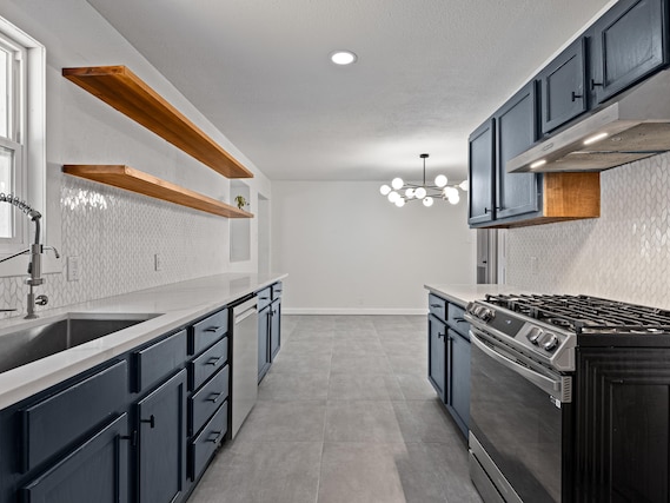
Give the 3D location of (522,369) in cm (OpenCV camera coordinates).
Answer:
(69, 43, 161)

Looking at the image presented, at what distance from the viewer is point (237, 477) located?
228 centimetres

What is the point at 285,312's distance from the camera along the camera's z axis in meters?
7.80

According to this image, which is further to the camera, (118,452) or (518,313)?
(518,313)

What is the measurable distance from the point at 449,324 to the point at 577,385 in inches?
60.7

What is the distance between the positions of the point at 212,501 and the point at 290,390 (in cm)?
158

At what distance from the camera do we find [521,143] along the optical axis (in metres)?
2.55

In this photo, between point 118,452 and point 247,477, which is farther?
point 247,477

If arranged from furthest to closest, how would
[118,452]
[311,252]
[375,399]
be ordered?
[311,252]
[375,399]
[118,452]

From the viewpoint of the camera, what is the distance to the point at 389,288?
785cm

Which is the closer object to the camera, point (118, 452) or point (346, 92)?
point (118, 452)

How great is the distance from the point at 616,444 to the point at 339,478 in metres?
1.38

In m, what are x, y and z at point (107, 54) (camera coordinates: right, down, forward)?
(-1.23, -1.06, 2.39)

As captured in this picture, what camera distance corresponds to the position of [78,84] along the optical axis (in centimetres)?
211

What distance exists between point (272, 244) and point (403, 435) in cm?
539

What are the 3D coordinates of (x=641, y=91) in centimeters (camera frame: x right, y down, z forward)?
(96, -50, 138)

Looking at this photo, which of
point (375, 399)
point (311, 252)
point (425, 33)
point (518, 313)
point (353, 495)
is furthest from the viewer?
point (311, 252)

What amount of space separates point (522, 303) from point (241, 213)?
10.5 ft

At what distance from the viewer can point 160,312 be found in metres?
1.87

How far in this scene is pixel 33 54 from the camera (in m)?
1.87

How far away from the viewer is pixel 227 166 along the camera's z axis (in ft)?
13.8

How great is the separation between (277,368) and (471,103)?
3.01 meters

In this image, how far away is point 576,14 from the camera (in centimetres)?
230
